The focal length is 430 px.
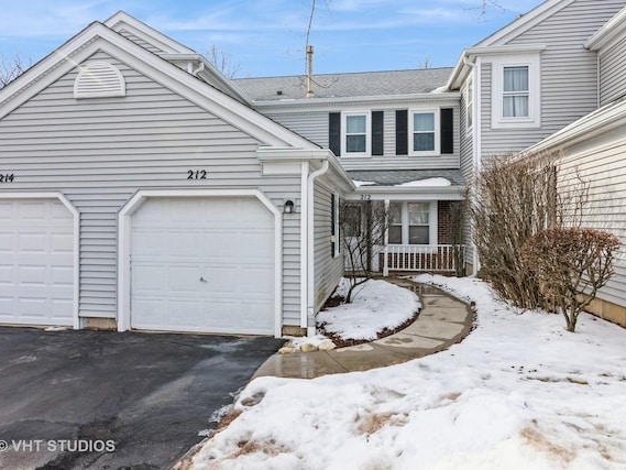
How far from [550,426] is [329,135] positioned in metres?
13.7

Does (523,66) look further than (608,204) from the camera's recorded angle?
Yes

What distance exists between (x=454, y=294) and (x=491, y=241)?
7.99 feet

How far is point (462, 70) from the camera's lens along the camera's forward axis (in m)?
13.1

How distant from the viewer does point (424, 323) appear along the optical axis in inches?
292

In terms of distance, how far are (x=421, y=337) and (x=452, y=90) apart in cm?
1104

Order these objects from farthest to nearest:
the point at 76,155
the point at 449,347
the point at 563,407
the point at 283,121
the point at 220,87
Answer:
the point at 283,121 → the point at 220,87 → the point at 76,155 → the point at 449,347 → the point at 563,407

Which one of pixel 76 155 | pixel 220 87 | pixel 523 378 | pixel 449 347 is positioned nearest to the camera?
pixel 523 378

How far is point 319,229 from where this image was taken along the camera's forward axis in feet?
26.2

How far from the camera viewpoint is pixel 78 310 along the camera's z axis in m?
7.39

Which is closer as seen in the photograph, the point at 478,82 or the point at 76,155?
the point at 76,155

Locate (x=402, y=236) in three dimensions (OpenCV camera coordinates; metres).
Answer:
(3.01, 0.04, 14.59)

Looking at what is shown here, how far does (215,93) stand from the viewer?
6896 millimetres

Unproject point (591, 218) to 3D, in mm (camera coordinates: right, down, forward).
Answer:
(4868, -290, 7574)

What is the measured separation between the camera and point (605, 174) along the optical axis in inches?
277

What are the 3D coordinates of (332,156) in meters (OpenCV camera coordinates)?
(0.33, -1.30, 7.18)

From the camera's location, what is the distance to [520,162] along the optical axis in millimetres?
7797

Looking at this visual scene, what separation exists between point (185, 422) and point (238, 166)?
410 cm

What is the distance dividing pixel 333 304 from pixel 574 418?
592 cm

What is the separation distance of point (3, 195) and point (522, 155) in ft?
32.4

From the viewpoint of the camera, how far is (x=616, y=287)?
22.2 ft

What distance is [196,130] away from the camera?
23.1ft
